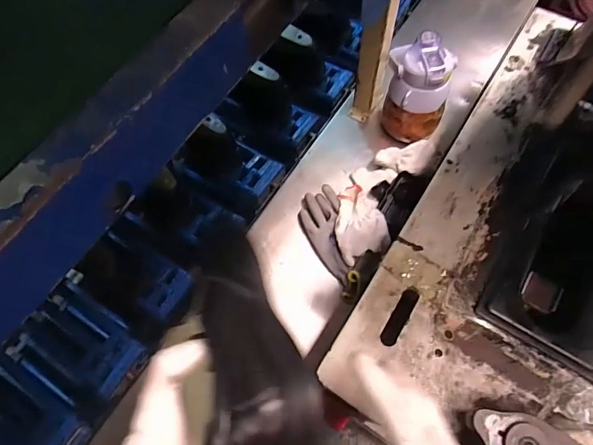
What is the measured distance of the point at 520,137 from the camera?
0.60m

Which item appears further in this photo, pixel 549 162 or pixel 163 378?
pixel 549 162

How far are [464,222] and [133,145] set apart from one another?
427mm

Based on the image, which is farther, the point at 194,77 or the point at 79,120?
the point at 194,77

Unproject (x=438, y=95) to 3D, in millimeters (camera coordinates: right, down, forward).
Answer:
(242, -217, 673)

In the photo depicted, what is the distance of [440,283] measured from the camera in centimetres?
50.2

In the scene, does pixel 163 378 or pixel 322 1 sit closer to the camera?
pixel 163 378

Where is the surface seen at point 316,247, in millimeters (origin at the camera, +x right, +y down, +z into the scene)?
(35, 42, 681)

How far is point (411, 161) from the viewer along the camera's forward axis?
0.74 meters

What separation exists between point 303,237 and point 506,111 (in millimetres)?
382

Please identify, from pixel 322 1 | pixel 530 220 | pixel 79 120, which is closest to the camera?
pixel 79 120

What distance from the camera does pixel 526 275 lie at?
521 millimetres

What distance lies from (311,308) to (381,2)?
494mm

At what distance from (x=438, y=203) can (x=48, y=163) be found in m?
0.47

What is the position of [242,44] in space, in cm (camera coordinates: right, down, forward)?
(-5.4, -17.5, 38.9)

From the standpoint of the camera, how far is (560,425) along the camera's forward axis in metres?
0.43

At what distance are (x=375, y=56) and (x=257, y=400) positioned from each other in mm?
588

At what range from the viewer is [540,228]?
0.53 metres

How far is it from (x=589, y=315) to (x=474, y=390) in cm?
17.8

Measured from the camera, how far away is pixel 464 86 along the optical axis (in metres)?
0.87

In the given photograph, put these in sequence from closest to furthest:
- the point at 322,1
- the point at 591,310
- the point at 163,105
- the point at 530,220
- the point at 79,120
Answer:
the point at 79,120, the point at 163,105, the point at 591,310, the point at 530,220, the point at 322,1

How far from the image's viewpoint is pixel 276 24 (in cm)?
42.9

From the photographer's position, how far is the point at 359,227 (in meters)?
0.64
